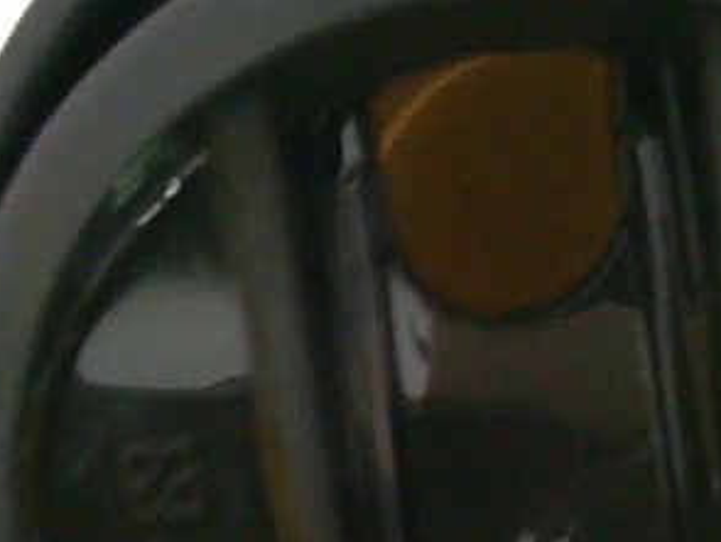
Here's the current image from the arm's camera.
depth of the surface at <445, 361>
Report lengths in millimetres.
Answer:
The depth is 60 millimetres.
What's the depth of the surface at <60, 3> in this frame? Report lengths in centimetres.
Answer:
Around 6.4 centimetres.
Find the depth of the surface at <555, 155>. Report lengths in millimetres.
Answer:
It's 57 millimetres away.
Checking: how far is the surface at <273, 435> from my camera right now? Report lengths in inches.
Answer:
Around 2.4 inches.
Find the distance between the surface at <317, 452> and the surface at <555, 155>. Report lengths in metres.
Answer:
Around 0.023 metres.
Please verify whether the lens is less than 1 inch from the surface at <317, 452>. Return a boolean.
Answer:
false
